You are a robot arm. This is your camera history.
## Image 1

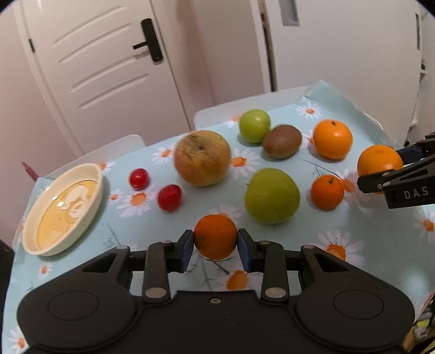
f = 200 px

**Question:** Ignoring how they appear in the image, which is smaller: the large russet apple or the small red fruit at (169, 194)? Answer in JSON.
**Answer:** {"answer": "small red fruit"}

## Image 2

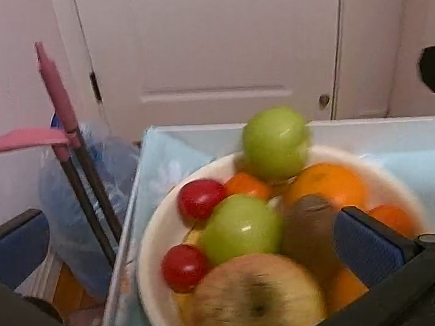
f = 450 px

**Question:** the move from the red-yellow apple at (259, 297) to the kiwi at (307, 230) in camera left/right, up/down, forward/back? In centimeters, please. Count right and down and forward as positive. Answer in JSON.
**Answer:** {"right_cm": 3.3, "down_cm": -2.8, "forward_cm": 3.1}

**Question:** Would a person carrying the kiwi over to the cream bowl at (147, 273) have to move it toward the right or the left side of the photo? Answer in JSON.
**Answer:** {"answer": "left"}

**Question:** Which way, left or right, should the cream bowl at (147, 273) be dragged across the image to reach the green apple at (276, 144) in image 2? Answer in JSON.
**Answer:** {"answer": "right"}

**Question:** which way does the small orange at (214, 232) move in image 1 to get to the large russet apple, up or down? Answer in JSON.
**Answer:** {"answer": "up"}

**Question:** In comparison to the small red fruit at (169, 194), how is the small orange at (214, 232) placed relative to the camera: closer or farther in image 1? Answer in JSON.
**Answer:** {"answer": "closer"}

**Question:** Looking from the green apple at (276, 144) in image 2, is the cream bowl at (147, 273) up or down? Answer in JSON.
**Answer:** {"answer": "down"}

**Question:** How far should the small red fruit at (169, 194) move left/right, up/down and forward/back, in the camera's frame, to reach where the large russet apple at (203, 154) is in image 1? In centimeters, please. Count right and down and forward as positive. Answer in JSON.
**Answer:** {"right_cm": 4.0, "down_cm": -4.7, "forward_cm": -0.7}

